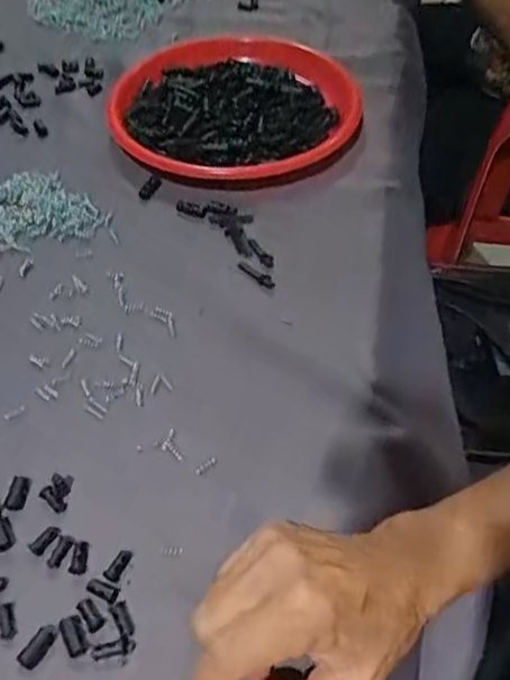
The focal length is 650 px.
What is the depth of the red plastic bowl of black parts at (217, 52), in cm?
58.1
